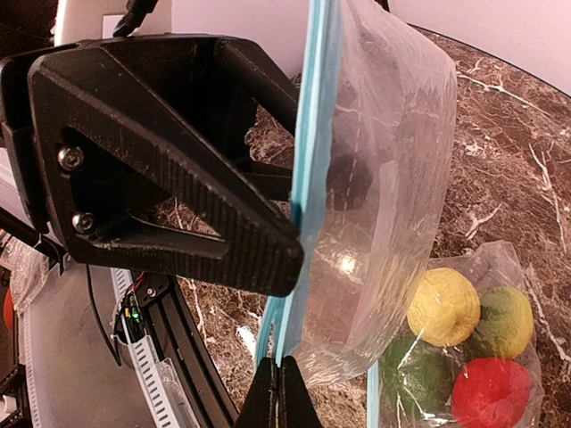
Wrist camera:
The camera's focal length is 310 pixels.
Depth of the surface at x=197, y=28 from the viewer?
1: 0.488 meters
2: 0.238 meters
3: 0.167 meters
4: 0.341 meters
1
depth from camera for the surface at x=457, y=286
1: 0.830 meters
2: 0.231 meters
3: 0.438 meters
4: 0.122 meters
2
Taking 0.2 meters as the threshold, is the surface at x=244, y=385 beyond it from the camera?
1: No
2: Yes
2
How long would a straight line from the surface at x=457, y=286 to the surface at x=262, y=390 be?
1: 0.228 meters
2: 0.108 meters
1
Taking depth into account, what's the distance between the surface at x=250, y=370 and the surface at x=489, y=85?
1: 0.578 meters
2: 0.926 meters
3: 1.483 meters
1
